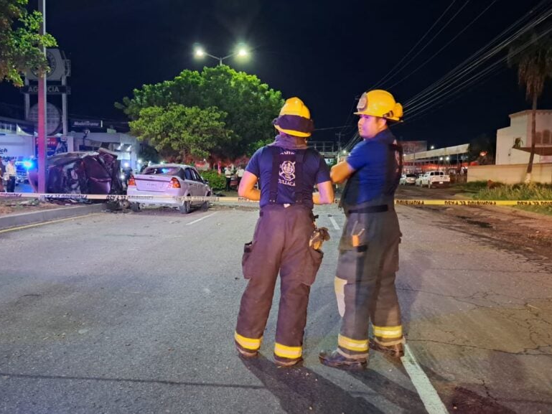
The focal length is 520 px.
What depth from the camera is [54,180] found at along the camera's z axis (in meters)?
17.9

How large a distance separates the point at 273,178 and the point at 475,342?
245 cm

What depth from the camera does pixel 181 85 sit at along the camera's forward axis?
3209 cm

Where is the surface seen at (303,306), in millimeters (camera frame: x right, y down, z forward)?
(204, 751, 3945)

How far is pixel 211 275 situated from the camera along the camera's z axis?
729 cm

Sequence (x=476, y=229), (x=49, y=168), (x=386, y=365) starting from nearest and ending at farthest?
1. (x=386, y=365)
2. (x=476, y=229)
3. (x=49, y=168)

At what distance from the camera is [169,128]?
1126 inches

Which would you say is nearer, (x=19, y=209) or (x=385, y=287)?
(x=385, y=287)

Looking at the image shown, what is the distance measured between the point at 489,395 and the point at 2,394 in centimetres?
330

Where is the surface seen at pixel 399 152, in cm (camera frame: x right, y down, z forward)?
(99, -44, 424)

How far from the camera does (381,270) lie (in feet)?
13.7

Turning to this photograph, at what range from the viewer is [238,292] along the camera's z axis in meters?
6.34

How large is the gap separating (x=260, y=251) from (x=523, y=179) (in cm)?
3333

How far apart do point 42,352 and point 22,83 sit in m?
10.2

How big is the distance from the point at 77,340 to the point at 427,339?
312 centimetres

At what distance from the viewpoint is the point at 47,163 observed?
60.0 ft

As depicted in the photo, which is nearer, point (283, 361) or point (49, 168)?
point (283, 361)

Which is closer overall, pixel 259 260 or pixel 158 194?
pixel 259 260

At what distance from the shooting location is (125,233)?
460 inches

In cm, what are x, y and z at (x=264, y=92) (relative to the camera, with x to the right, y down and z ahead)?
(-81, -798, 3655)

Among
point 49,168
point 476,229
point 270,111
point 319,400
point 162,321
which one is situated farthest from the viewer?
point 270,111

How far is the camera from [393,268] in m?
4.25

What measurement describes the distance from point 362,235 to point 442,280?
3.95 m
